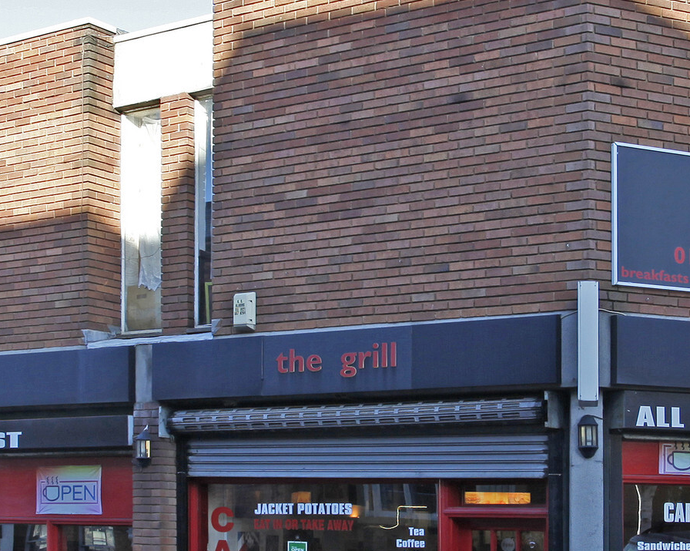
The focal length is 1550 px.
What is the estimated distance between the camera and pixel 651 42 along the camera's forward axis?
12824 millimetres

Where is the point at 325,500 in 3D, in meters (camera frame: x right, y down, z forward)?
(-0.18, 2.03, 13.95)

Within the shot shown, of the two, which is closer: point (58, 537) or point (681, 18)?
point (681, 18)

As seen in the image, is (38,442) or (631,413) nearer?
(631,413)

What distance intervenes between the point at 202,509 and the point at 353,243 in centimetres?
306

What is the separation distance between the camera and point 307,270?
14.0 metres

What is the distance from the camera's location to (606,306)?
12.3 meters

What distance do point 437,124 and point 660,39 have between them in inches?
78.5

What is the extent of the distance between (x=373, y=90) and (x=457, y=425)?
310cm

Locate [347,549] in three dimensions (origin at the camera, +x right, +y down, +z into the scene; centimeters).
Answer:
(2, 245, 1385)

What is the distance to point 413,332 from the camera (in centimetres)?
1304

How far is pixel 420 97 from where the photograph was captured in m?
13.5

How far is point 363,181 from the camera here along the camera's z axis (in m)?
13.7

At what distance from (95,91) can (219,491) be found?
441 cm

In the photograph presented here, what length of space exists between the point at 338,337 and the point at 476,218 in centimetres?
164

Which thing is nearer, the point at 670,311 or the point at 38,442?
the point at 670,311

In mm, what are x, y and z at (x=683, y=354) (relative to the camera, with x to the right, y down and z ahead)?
(2727, 633, 12440)

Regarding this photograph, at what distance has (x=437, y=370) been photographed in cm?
1286

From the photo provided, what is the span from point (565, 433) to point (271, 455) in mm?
2996

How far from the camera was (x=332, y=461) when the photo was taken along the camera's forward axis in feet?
44.9

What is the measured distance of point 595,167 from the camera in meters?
12.3
